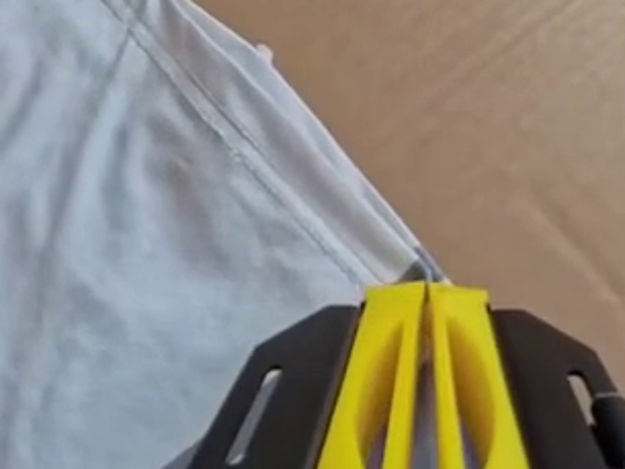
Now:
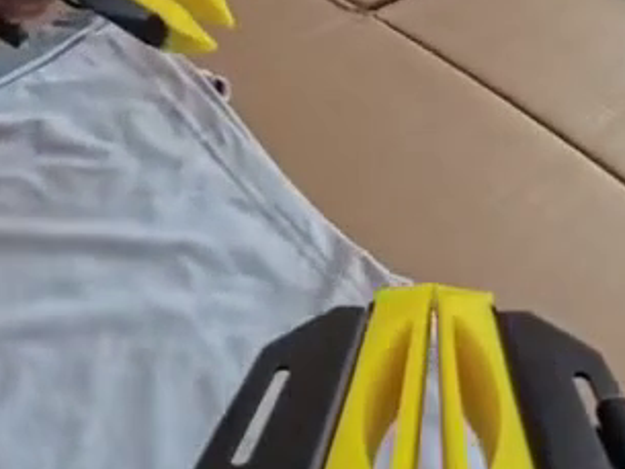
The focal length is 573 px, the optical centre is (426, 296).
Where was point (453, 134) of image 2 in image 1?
out of view
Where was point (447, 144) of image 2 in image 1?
out of view
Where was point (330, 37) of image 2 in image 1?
out of view
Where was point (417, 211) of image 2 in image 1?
out of view
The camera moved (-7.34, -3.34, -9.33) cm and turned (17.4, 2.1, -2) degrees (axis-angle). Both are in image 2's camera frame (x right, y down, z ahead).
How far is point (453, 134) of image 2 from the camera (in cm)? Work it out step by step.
Match in image 1: out of view, so can't triangulate
Depth ≈ 50.6 cm
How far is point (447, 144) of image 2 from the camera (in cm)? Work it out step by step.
Match in image 1: out of view, so can't triangulate
Depth ≈ 49.8 cm
